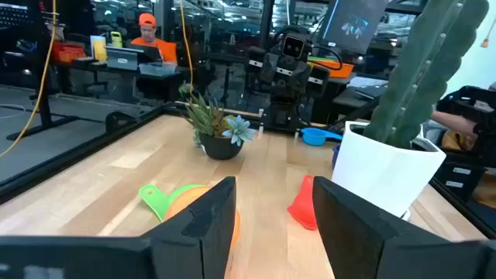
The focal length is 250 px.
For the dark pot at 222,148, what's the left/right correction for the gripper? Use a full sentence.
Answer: The left/right gap between the gripper fingers and the dark pot at 222,148 measures 7.0 cm left.
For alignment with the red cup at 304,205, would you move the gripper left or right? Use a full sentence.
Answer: To grasp the red cup at 304,205, the jaws have to slide right.
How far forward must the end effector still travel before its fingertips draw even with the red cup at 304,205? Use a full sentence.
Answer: Moving straight along its axis, the tool tip reaches the level of the red cup at 304,205 after 23.1 cm.
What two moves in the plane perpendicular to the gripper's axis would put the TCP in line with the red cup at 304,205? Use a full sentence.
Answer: To line the gripper up with the red cup at 304,205 in its own frame, it should move 7.3 cm right and 16.6 cm down.
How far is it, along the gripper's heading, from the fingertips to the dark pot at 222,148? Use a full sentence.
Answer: Looking down the gripper's axis, the fingertips are behind the dark pot at 222,148 by 38.7 cm.
